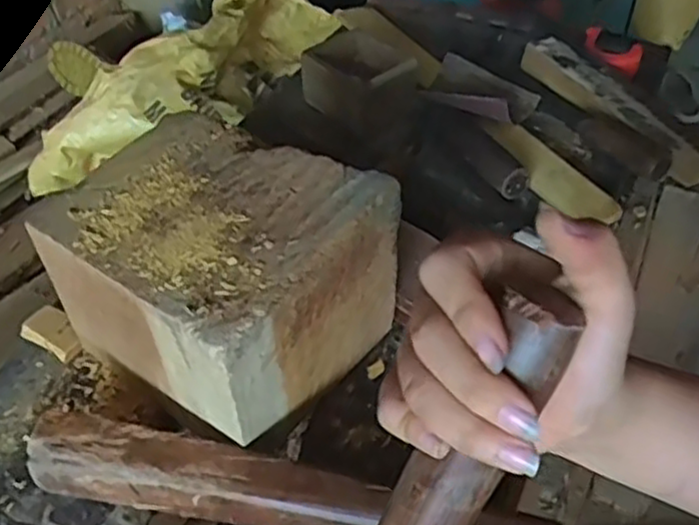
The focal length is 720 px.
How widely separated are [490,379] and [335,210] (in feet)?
0.769

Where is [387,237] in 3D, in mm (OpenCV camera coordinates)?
(26, -17, 488)

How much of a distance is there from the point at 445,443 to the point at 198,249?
0.237 metres

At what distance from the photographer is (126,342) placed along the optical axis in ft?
1.570

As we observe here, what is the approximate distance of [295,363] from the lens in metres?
0.463

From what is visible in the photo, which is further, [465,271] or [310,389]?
[310,389]

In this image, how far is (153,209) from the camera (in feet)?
1.507

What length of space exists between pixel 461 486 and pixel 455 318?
6.4cm

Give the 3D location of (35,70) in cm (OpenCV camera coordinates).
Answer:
(-63.5, -38.8, 144.7)

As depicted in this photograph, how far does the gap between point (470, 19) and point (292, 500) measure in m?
0.648

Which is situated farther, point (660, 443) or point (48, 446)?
point (48, 446)

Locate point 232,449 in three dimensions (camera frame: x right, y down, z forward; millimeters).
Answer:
(-73, 118, 451)

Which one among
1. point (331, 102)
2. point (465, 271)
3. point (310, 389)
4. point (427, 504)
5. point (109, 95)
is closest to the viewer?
point (465, 271)

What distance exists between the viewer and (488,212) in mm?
669

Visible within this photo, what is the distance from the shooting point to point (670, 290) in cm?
84.8

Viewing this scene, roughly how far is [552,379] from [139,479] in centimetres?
29.9

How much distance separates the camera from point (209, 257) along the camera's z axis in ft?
1.404

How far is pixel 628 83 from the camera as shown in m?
0.736

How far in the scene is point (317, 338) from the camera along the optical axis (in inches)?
18.44

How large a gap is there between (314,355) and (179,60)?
3.193ft

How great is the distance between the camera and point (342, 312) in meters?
0.482

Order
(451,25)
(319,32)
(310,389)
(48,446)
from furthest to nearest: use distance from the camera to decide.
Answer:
(319,32)
(451,25)
(310,389)
(48,446)

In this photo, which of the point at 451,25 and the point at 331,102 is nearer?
the point at 331,102
